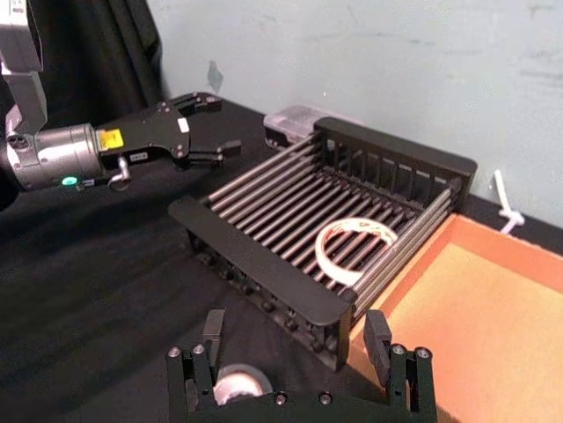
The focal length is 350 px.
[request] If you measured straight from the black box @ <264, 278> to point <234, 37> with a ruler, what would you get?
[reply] 0.595 metres
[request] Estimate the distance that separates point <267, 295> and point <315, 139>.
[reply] 0.236 metres
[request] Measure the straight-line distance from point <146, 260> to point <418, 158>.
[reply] 0.345 metres
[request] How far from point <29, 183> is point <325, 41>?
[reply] 0.443 metres
